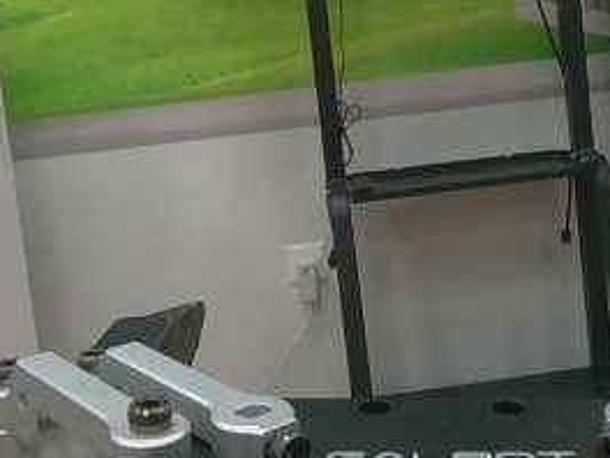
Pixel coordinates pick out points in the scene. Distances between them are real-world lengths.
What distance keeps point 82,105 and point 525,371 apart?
1149mm

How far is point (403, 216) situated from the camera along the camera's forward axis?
200.7cm

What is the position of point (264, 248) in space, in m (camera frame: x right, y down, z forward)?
(-0.087, 0.040, 2.035)

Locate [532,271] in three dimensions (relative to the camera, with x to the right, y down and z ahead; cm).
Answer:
(51.1, 9.5, 202.5)

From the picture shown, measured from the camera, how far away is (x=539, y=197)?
1.98 metres

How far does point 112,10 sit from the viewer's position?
1934mm

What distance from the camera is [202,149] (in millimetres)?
1993

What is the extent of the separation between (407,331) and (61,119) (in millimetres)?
895

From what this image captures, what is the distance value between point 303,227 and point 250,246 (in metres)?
0.12

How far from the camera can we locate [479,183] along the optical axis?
1681mm

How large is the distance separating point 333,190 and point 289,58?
34.5 cm

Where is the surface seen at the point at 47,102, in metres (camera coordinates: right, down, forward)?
(-0.555, -0.275, 1.983)

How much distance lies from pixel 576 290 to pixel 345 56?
73.8cm

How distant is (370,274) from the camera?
203.8cm

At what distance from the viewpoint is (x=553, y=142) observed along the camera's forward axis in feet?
6.43

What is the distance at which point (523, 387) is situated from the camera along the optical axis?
6.219 feet

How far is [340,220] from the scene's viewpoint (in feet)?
5.72

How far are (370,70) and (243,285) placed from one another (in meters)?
0.55
